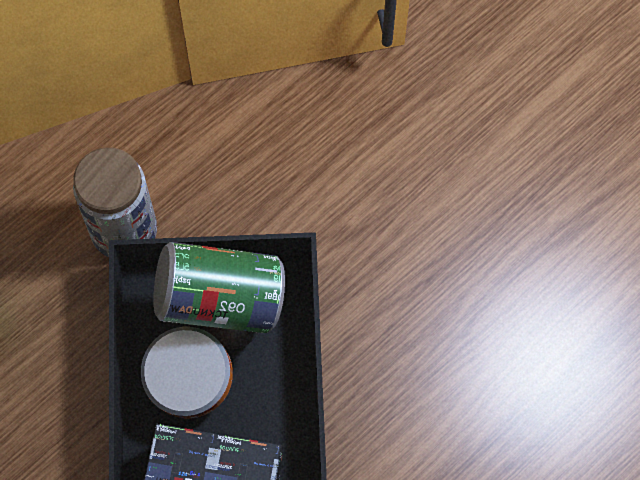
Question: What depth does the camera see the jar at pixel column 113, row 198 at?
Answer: 1.51 metres.

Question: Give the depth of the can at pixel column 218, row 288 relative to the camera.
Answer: 1.49 metres.

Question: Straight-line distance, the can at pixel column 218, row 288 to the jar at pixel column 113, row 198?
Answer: 0.13 metres.

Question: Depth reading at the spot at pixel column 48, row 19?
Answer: 1.49 metres.

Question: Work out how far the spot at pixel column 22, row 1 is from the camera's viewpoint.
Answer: 1.44 metres.

